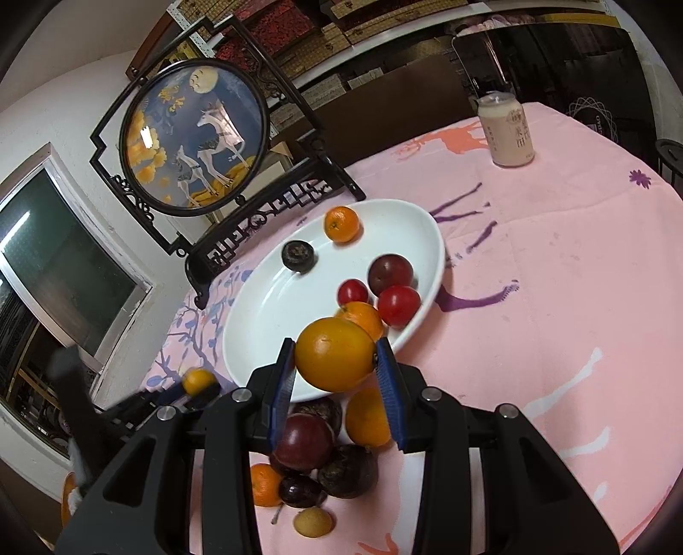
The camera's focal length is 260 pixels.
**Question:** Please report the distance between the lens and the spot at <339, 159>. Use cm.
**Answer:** About 110.9 cm

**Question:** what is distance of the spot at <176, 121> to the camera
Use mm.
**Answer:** About 344 mm

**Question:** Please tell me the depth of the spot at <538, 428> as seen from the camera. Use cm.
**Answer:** About 9.8 cm

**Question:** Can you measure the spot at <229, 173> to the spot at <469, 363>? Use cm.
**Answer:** About 46.8 cm

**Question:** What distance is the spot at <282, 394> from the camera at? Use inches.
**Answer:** About 3.4 in

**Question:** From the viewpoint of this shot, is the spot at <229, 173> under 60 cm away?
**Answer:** Yes

